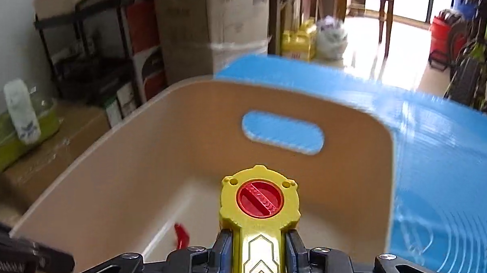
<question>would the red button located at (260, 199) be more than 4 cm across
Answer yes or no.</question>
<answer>no</answer>
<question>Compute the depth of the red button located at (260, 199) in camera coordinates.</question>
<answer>127 mm</answer>
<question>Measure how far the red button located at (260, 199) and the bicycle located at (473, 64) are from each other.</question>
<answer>738 mm</answer>
